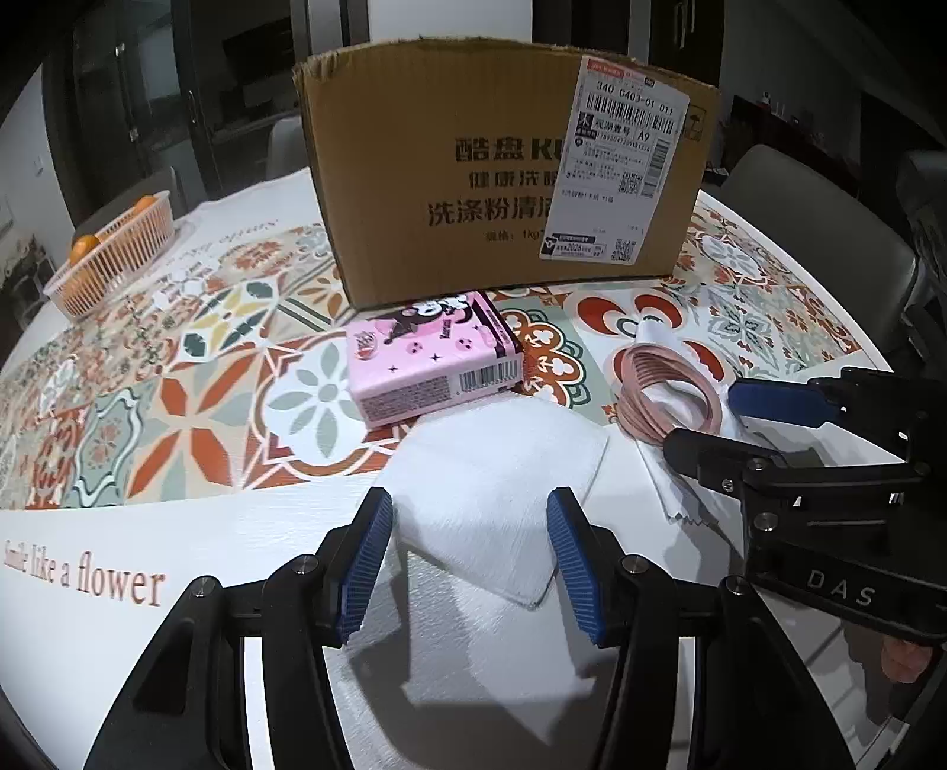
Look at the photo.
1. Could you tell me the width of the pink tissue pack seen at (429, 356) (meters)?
0.069 m.
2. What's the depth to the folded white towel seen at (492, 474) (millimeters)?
138 mm.
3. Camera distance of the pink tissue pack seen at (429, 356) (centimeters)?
14.1 cm.
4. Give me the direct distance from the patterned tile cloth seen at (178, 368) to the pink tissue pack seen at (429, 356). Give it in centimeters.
18.8 cm.
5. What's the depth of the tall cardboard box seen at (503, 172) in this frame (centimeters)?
15.5 cm.
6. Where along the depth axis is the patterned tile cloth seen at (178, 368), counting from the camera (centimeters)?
18.9 cm.
